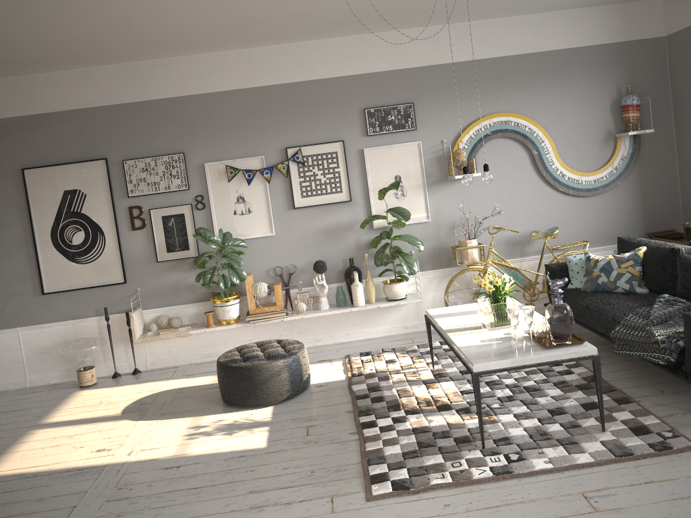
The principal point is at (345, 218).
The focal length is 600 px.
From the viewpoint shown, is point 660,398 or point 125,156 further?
point 125,156

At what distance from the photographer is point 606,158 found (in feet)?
19.8

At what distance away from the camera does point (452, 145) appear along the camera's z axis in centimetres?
596

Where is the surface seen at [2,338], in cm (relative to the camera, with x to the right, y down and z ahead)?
(-336, 118, 585)

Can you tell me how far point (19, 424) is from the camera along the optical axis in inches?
190

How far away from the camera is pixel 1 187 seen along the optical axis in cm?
576

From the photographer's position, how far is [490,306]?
12.8 feet

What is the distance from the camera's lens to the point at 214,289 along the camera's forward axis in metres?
5.93

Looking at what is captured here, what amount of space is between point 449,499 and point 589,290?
2744 millimetres

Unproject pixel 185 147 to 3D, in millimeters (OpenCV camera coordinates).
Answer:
(-1564, -692, 5828)

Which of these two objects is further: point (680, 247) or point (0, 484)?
point (680, 247)

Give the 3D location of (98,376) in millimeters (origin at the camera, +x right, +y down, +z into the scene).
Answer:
(-2435, 1565, 5894)

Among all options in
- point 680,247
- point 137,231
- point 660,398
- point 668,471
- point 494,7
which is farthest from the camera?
point 137,231

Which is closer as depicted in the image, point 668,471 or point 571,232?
point 668,471

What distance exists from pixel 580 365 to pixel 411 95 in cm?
295

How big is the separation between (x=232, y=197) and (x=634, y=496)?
422 centimetres

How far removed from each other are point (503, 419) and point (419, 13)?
3.50 m

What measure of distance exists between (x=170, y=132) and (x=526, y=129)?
3.51 metres

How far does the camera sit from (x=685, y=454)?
10.0ft

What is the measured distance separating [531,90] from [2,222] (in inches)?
211

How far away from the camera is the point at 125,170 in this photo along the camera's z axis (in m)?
5.79

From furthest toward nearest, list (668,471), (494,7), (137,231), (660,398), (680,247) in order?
1. (137,231)
2. (494,7)
3. (680,247)
4. (660,398)
5. (668,471)

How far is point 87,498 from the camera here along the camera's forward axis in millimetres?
3423
